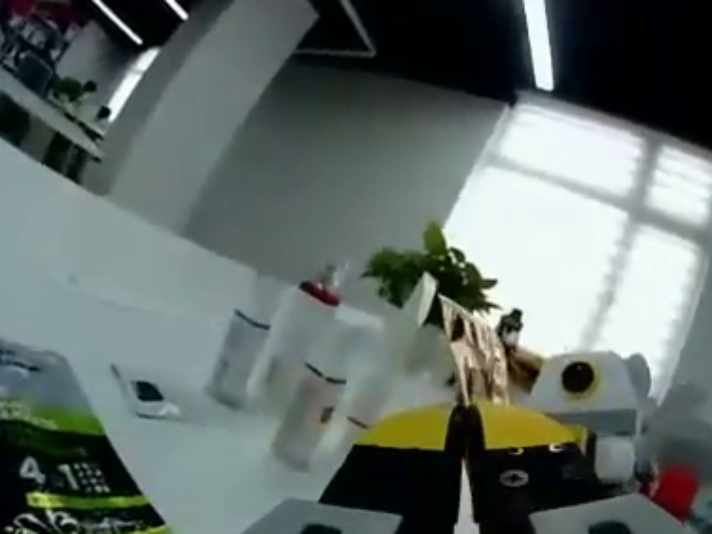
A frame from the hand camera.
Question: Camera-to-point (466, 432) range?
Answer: 0.11 m

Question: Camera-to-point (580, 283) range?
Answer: 2.09 m

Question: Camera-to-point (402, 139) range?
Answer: 2.87 m

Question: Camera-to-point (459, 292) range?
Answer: 1.02 m

